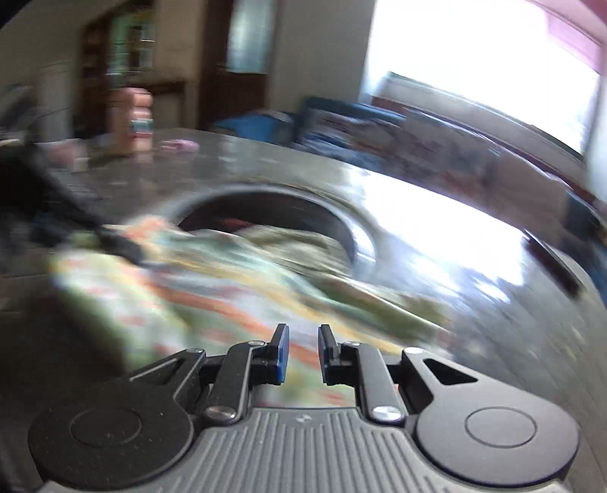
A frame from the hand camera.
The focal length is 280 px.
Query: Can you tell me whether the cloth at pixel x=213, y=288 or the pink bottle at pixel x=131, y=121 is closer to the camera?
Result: the cloth
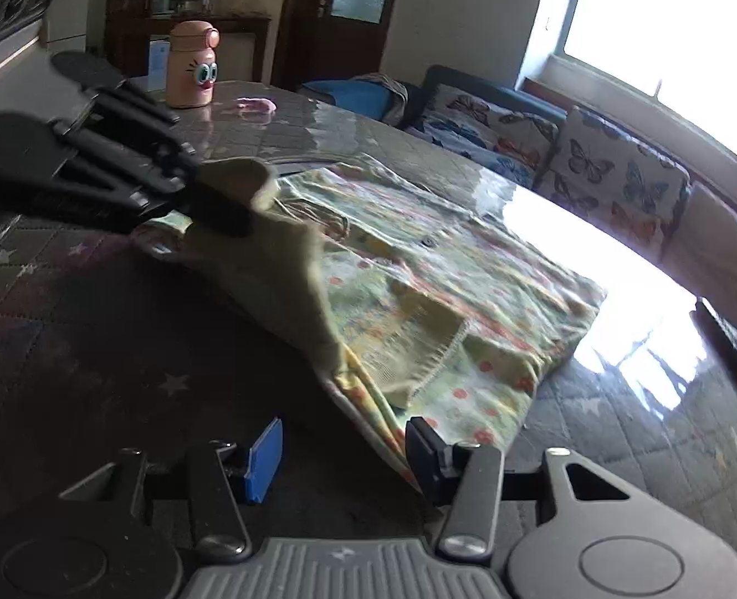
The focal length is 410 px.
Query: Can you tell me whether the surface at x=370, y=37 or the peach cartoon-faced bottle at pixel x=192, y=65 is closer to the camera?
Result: the peach cartoon-faced bottle at pixel x=192, y=65
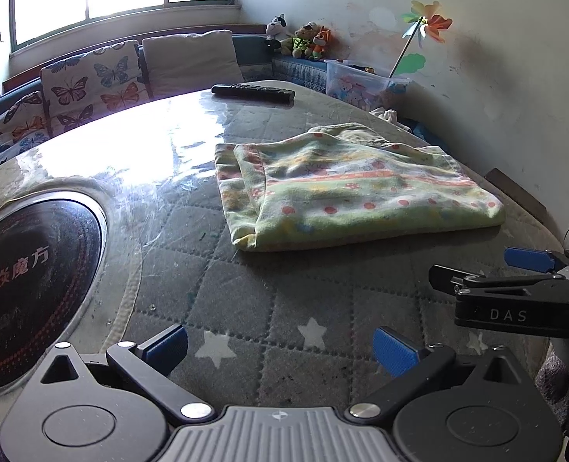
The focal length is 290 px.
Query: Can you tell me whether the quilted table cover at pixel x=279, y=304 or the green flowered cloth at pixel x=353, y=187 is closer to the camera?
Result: the quilted table cover
